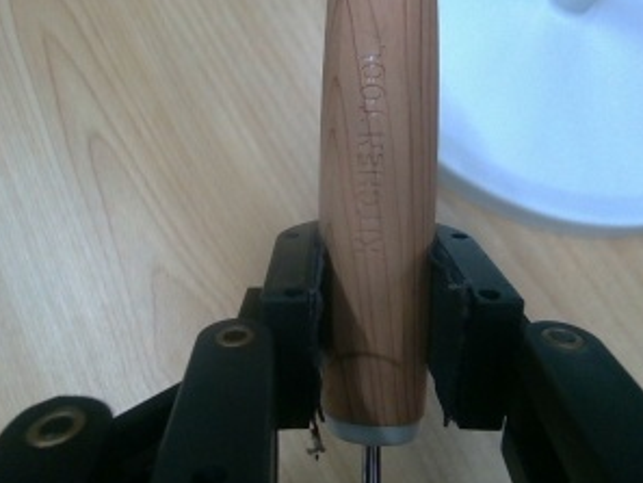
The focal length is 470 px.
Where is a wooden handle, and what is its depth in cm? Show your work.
Pixel: (377, 204)
Edges: (321, 205), (434, 205)
Size in the image = 434 − 321 = 113 px
Real size ≈ 2.3 cm
Distance from the camera = focal length × real size / size in the image = 470 × 2.3 / 113 = 9.6 cm
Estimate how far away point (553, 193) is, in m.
0.17
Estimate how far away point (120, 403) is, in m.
0.15
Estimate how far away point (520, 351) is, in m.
0.07
